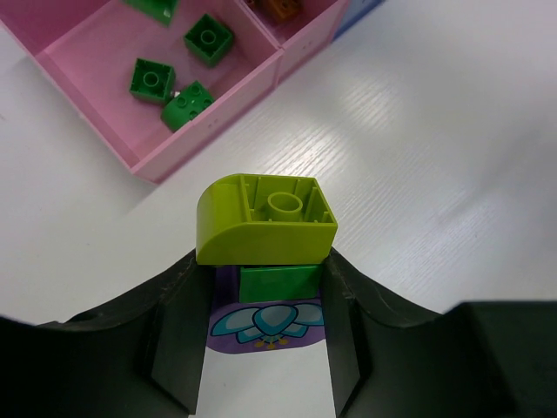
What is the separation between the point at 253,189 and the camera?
5.27 inches

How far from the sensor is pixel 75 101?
0.260m

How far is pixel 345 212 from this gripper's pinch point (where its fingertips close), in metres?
0.200

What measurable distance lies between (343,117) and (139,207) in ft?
0.706

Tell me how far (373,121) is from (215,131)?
0.158 m

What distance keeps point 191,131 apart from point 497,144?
31.2 centimetres

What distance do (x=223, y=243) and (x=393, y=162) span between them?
0.273 m

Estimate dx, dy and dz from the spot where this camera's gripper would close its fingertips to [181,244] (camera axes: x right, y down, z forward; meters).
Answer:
(-0.087, 0.014, 0.169)

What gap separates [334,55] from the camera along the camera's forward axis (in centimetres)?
34.4

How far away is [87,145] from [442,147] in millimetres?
349

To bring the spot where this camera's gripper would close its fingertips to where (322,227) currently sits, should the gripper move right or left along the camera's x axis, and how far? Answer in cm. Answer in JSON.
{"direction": "right", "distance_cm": 2.0}

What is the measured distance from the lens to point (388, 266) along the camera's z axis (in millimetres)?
338

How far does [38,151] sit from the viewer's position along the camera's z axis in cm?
31.0

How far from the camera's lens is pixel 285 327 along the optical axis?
0.486 ft

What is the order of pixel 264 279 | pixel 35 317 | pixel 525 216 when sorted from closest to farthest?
pixel 264 279, pixel 35 317, pixel 525 216

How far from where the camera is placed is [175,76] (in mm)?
317

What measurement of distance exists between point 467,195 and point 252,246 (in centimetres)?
31.1

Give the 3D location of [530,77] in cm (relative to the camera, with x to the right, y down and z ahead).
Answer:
(26.9, -14.2, 36.6)

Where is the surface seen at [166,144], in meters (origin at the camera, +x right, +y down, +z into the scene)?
(-0.085, -0.048, 0.250)

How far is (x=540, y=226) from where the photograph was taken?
35.7cm

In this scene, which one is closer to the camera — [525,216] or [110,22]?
[110,22]

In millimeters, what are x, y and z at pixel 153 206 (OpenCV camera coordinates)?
(-120, -2, 318)

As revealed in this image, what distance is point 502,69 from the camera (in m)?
0.363

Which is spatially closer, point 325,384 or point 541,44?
point 325,384

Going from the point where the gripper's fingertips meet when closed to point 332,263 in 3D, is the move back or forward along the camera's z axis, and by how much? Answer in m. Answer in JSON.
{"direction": "back", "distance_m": 0.032}

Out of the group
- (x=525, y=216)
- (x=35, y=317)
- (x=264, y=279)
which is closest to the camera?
(x=264, y=279)

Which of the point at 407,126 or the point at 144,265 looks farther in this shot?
the point at 407,126
